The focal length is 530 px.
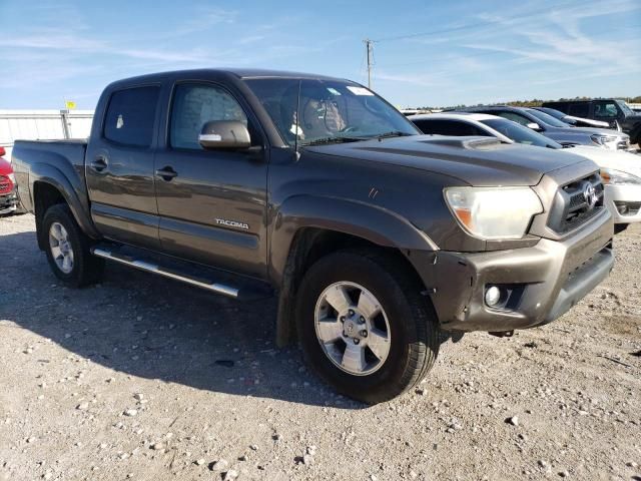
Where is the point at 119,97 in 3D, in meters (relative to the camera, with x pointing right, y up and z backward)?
(-1.78, 1.27, -4.67)

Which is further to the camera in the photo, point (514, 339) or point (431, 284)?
point (514, 339)

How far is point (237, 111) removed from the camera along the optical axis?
3.56 metres

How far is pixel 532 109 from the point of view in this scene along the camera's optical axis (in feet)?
44.1

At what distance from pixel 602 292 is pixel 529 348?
4.76ft

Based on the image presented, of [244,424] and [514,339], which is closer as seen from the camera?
[244,424]

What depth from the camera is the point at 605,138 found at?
10.1m

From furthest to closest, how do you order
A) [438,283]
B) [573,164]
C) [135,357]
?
[135,357] → [573,164] → [438,283]

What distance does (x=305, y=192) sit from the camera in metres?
3.03

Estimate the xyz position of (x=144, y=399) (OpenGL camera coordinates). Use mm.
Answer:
(-1070, -966, -3201)

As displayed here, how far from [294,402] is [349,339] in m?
0.51

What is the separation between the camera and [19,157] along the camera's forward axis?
5.64 metres

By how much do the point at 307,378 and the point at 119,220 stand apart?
7.32 ft

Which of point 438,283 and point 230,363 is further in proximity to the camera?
point 230,363

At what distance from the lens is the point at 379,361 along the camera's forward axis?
9.70 feet

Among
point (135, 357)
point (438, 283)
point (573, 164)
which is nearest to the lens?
point (438, 283)

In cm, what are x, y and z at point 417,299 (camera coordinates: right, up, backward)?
(51, -31, -275)

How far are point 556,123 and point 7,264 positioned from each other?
423 inches

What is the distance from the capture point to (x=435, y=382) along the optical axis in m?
3.28

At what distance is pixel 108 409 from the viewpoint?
122 inches

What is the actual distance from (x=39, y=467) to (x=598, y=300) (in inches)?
167

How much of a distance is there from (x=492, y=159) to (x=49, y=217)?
4.46 metres

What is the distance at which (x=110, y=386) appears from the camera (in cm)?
337
